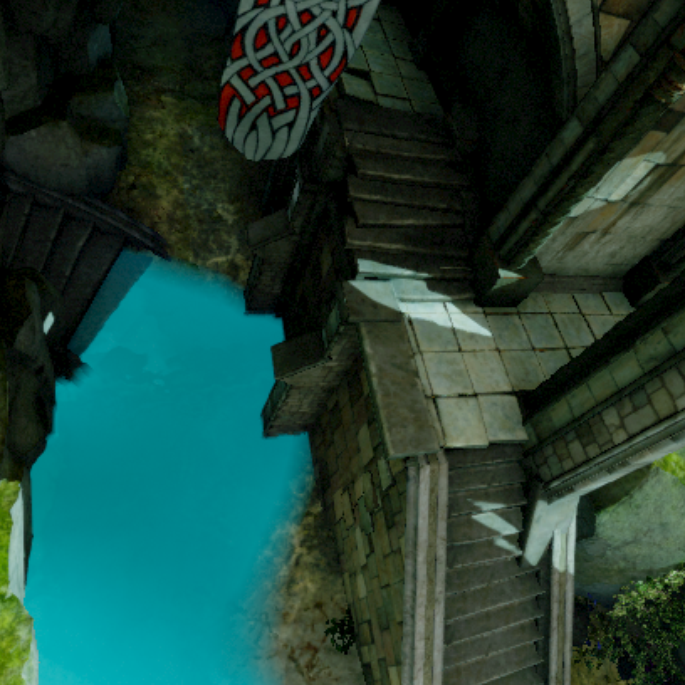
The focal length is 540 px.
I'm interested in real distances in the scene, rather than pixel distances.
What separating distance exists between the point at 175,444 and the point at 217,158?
8.39 meters

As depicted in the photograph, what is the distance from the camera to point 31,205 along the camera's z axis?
42.1 feet

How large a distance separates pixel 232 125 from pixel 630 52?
5.87m

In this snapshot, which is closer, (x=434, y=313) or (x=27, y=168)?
(x=434, y=313)

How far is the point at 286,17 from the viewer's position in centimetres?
609

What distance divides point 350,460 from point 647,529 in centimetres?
563

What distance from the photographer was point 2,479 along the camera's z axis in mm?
8798

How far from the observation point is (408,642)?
8649mm

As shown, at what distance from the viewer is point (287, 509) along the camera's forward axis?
40.8 ft

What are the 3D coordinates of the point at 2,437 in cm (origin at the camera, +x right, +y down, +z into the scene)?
(-510, 134, 881)

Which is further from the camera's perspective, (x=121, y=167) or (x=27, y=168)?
(x=121, y=167)

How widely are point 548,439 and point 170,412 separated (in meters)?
8.65

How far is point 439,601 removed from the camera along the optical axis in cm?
858

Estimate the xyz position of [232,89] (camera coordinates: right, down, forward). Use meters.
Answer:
(-1.55, -3.65, 7.41)

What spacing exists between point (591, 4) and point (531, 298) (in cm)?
553

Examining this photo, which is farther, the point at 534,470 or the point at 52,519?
the point at 52,519

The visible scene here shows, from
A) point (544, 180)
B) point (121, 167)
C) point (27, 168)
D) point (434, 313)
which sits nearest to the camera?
point (544, 180)

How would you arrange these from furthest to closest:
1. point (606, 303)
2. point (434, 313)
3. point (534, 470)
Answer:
point (606, 303)
point (434, 313)
point (534, 470)

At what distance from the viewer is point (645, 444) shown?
6.98 metres

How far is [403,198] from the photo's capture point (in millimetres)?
9819

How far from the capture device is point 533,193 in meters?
8.45

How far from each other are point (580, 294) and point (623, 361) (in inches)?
176

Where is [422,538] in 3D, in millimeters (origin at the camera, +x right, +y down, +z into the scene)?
(1229, 2826, 8341)
